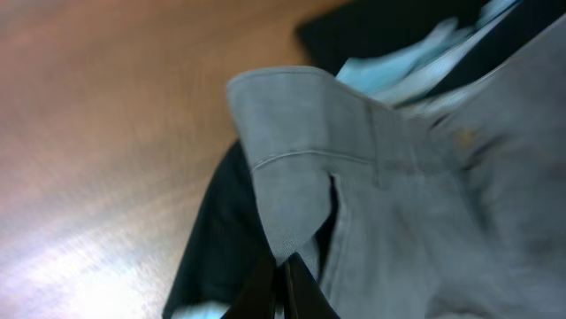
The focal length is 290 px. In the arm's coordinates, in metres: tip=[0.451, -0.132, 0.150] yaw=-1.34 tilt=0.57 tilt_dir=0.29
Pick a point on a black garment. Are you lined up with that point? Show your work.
Black garment: at (370, 27)
Going straight down, the gripper lands at: (288, 225)
Error right in the picture ≈ 0.072 m
Error up in the picture ≈ 0.172 m
Picture right, in the arm's axes = (cos(yaw), sin(yaw)) = (cos(-1.34), sin(-1.34)) = (0.229, -0.973)
Picture up, in the arm's axes = (-sin(yaw), cos(yaw)) = (0.973, 0.229)
Move = error right * picture right + error up * picture up = 0.072 * (0.229, -0.973) + 0.172 * (0.973, 0.229) = (0.184, -0.031) m
New position = tip + move = (0.451, -0.132) + (0.184, -0.031) = (0.635, -0.163) m
Distance to move = sqrt(0.184^2 + (-0.031)^2) = 0.187 m
Lined up (within 0.02 m)? 0.187 >= 0.02, so no
